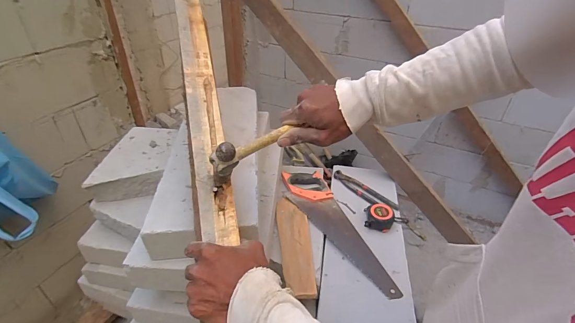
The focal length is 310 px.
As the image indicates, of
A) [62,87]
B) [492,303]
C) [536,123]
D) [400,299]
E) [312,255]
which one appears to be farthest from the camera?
[536,123]

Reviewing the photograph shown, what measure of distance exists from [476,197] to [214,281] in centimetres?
189.8

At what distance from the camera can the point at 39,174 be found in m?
1.007

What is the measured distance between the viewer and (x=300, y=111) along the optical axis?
0.441m

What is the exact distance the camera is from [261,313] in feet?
1.092

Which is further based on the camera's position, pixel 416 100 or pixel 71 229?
pixel 71 229

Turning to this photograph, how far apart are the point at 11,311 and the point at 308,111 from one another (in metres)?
1.463

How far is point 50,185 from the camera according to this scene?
1.041 meters

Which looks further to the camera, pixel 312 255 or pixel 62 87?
pixel 62 87

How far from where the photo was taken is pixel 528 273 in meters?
0.281

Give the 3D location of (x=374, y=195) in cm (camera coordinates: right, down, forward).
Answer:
(25.7, 10.0, 91.3)

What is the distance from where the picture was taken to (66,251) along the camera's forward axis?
1286 mm

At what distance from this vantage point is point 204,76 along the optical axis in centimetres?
58.3

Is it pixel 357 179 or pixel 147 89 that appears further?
pixel 147 89

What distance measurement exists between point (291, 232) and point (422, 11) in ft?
4.236

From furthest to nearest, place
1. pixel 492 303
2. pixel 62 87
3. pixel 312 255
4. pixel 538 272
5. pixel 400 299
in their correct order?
pixel 62 87, pixel 312 255, pixel 400 299, pixel 492 303, pixel 538 272

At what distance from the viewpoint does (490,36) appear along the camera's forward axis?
393 millimetres

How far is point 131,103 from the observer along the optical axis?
137.5cm

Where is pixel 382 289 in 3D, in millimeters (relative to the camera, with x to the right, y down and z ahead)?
(213, 286, 687)

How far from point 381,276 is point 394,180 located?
35.2 cm

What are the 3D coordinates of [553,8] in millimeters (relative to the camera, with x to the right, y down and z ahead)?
(1090, -628, 1259)

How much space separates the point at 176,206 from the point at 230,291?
0.247 m

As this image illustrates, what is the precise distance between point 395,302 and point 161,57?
2.584m
